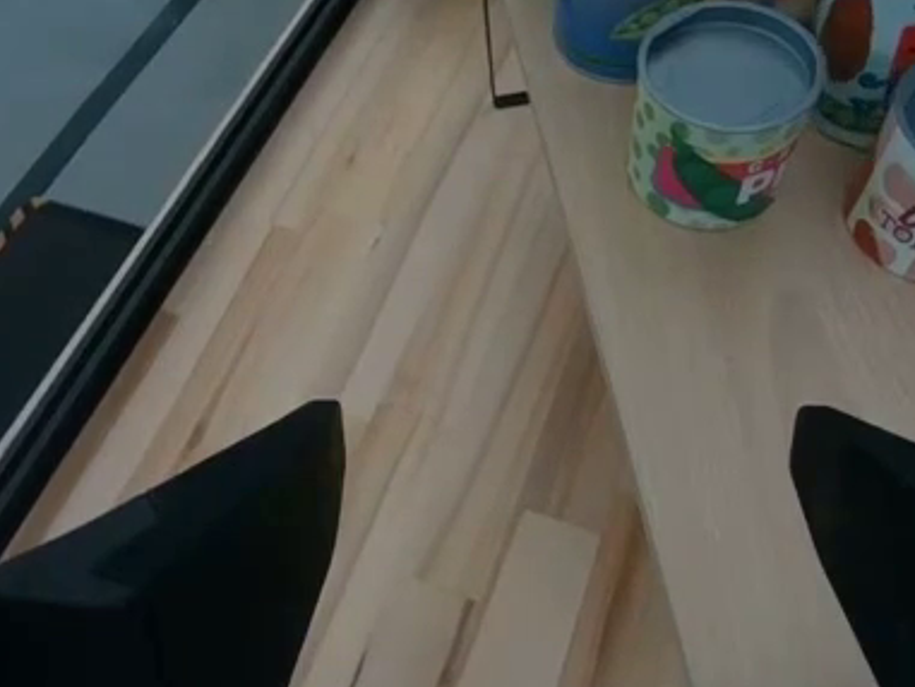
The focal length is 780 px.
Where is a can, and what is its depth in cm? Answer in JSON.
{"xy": [731, 61], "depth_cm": 28.0}
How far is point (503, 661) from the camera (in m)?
0.368
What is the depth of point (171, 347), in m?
0.464
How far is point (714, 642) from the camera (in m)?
0.231
